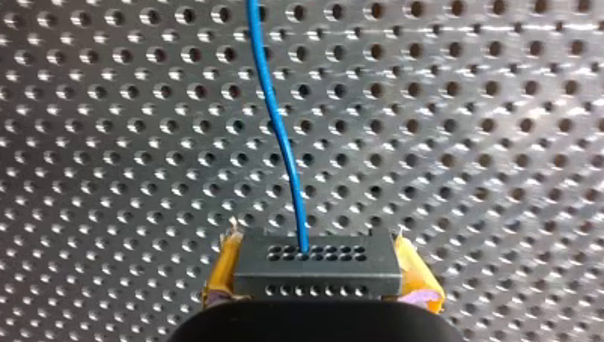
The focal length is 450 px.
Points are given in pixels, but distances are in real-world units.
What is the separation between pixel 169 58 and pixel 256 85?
0.051 m

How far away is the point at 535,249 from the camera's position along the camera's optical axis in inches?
10.56

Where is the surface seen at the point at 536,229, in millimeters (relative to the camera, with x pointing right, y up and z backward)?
(138, -35, -264)

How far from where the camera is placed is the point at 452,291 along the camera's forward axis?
0.286 m

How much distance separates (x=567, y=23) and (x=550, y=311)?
0.172m

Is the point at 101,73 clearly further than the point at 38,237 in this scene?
No

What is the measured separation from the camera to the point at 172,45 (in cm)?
25.4

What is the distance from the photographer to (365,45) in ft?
0.791

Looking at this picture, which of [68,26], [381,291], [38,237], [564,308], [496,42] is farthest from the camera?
[38,237]

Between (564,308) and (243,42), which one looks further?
(564,308)

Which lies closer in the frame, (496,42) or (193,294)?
(496,42)

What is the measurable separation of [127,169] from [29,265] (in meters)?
0.117

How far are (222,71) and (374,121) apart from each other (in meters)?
0.089

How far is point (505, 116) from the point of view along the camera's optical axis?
24.5 cm

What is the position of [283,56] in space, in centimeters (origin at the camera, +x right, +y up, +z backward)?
(-1.0, 6.2, -24.8)

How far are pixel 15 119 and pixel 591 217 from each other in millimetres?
346

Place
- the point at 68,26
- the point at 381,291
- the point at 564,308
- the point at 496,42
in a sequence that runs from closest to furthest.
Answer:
the point at 381,291 < the point at 496,42 < the point at 68,26 < the point at 564,308

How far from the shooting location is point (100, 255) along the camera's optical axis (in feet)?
1.021

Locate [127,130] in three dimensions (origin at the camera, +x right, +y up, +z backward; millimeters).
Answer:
(-105, 24, -276)

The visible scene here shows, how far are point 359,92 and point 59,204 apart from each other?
20.7 centimetres

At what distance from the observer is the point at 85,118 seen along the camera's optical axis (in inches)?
10.88

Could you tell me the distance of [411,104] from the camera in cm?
24.9

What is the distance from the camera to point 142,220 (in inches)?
11.67
